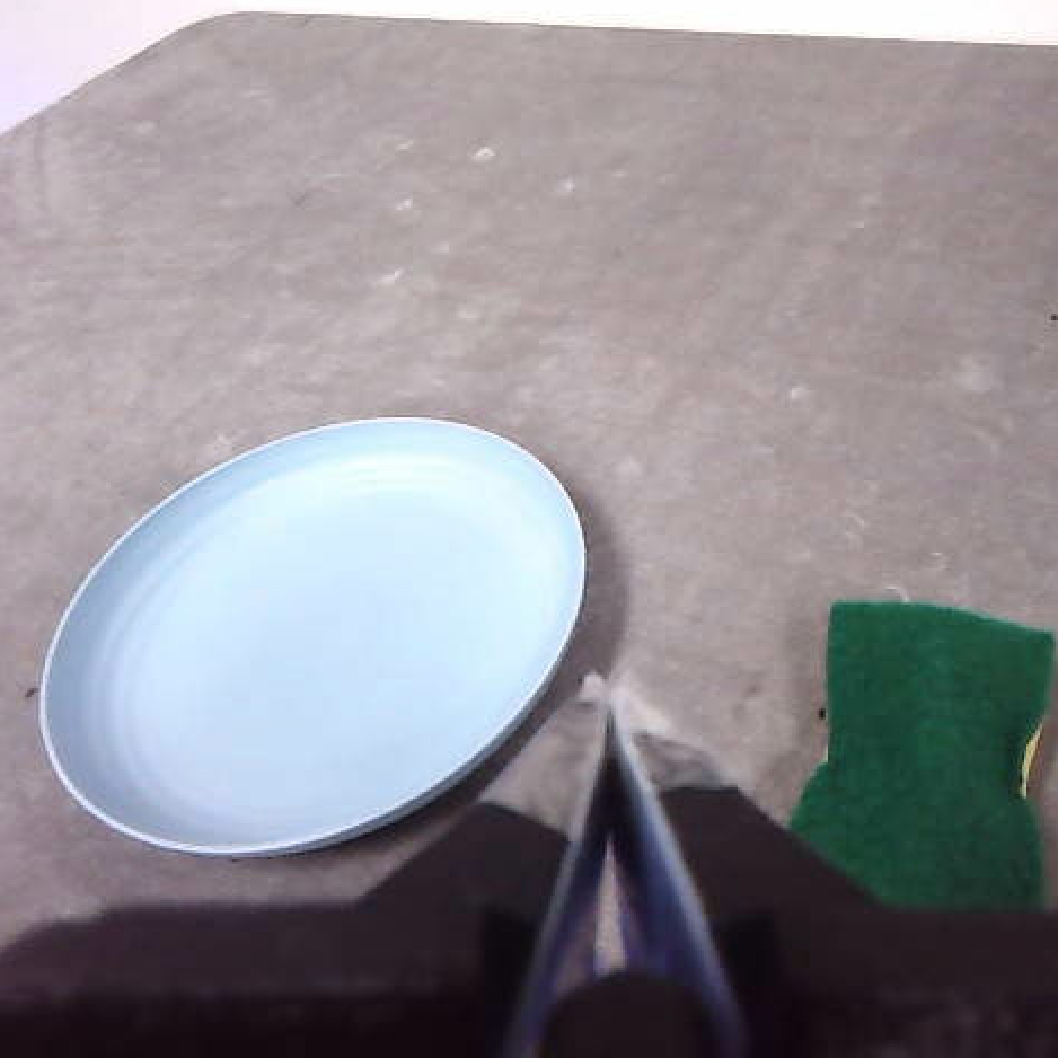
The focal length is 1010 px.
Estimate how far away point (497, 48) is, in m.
0.793
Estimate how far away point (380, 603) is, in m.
0.397
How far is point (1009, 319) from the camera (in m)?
0.468
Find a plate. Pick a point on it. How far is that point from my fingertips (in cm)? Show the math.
Where the fingertips would meet: pixel (610, 710), depth ≈ 13.4 cm
Plate: pixel (339, 616), depth ≈ 39.6 cm
Ahead = object depth − fingertip depth = 39.6 − 13.4 = 26.2 cm
Right of the fingertips ≈ -10.5 cm
Down from the fingertips ≈ 1.4 cm
Straight-line distance = √(ahead² + right² + down²) = √(26.2² + (-10.5)² + 1.4²) = 28.3 cm
